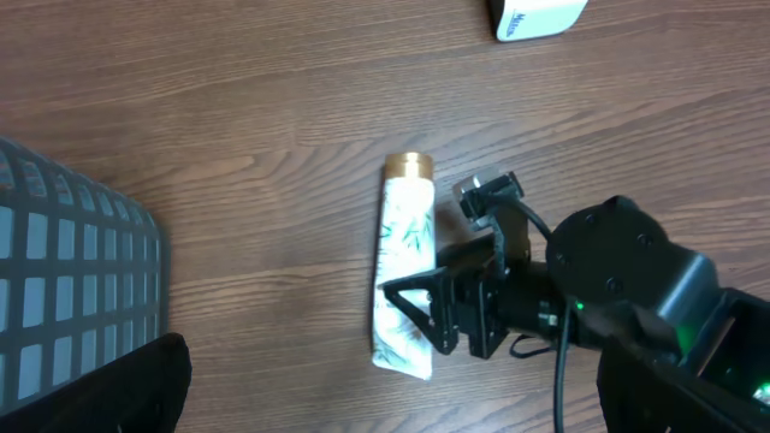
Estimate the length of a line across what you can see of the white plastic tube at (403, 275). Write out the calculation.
True size ≈ 20.7 cm
Edges: (400, 372), (407, 152)
Size in the image = √((407 − 400)² + (372 − 152)²) = 220 px
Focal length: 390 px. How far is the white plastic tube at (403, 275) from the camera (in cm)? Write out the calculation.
Depth = focal length × true size ÷ size in the image = 390 × 20.7 ÷ 220 = 36.7 cm
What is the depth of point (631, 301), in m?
0.182
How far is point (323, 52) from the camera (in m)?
0.428
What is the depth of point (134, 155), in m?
0.408
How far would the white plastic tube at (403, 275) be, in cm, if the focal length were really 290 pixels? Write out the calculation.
Depth = focal length × true size ÷ size in the image = 290 × 20.7 ÷ 220 = 27.3 cm
